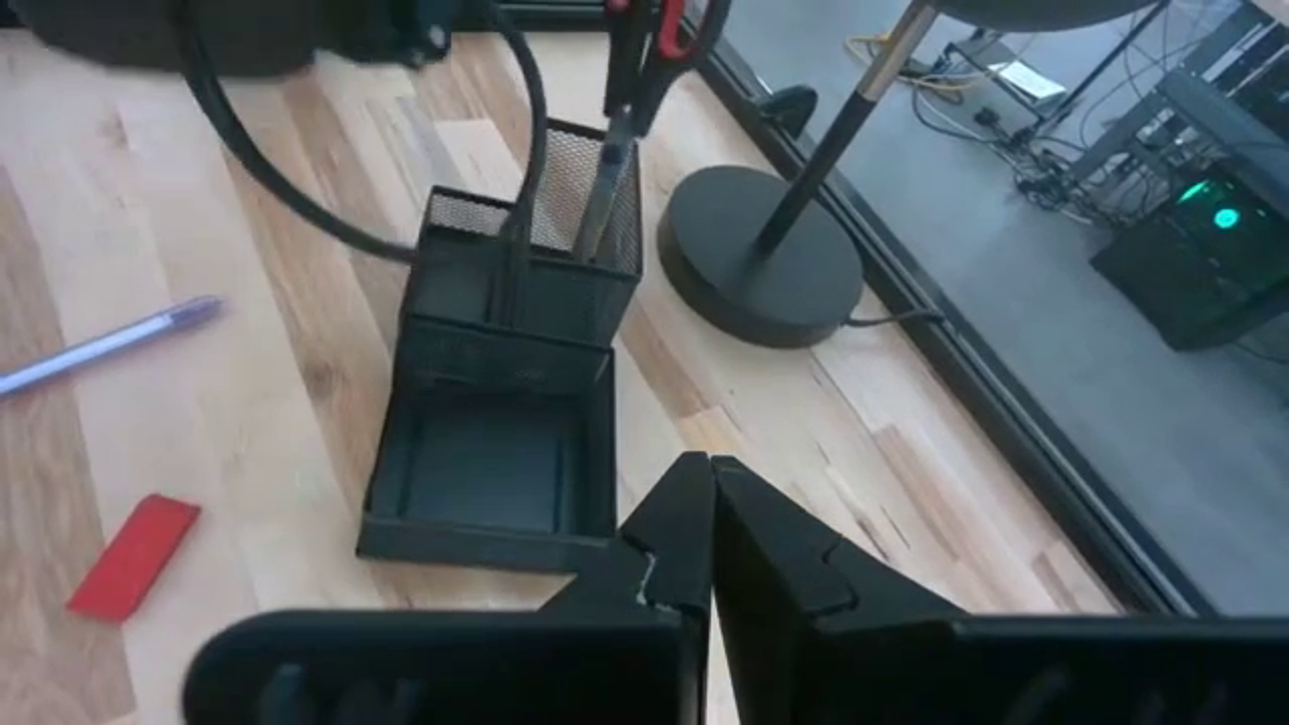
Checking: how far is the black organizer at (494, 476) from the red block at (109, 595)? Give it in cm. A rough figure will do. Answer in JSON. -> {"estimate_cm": 15}
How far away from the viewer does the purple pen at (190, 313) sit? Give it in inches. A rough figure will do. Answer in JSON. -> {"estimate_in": 13}
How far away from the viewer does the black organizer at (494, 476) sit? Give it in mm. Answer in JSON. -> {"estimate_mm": 327}
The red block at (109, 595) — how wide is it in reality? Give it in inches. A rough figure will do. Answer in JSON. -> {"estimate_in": 1}
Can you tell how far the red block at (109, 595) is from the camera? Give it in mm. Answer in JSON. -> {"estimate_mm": 247}
